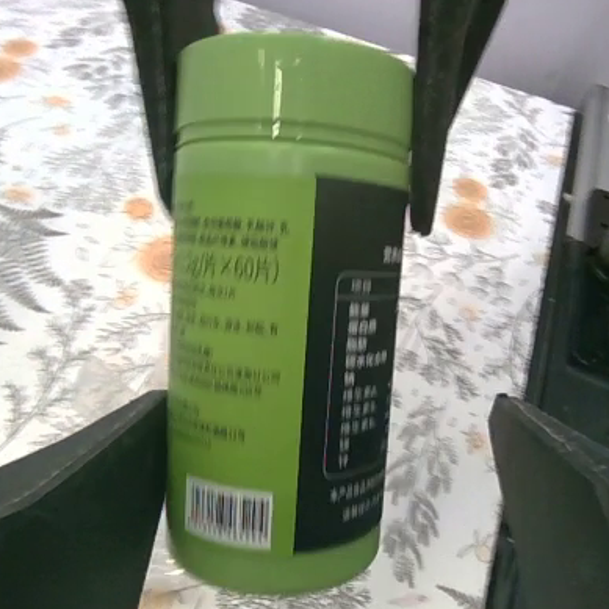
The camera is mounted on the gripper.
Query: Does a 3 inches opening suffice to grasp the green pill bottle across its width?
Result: yes
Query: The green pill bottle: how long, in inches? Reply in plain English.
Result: Along its longest axis, the green pill bottle measures 4.1 inches.
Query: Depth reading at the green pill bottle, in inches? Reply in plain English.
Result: Seen from the camera, the green pill bottle lies at a depth of 4.2 inches.
